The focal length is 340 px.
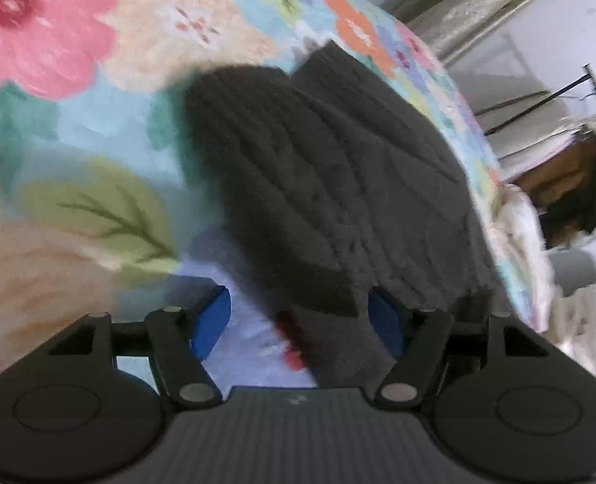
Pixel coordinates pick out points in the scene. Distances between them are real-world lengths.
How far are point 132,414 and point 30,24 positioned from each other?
20.3 centimetres

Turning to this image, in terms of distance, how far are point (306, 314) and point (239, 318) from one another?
0.034 metres

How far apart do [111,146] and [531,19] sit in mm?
1754

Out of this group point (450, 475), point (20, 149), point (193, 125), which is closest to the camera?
point (450, 475)

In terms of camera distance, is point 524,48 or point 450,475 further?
point 524,48

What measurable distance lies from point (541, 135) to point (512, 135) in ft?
0.410

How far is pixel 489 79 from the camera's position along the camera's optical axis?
4.252ft

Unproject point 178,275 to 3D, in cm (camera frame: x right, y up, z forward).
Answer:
(-5.3, -1.5, 14.7)

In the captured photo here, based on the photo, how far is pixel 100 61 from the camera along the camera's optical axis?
0.483ft

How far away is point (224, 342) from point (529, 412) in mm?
129

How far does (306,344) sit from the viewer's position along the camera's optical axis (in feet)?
0.576

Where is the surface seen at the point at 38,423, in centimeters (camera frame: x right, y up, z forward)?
(-4.8, -3.5, 4.4)

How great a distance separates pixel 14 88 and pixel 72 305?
0.108m

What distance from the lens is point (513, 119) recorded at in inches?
43.43

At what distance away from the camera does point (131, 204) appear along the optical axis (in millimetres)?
142

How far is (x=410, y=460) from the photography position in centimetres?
4.5

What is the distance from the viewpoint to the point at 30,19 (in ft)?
0.386

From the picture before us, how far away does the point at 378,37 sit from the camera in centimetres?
50.2

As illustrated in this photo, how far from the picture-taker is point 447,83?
79.1cm

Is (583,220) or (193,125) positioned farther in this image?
(583,220)

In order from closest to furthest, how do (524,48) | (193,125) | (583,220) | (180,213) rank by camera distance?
(180,213), (193,125), (583,220), (524,48)

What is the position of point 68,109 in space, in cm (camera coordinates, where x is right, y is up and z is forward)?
(-11.1, 6.2, 13.0)

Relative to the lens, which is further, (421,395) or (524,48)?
(524,48)
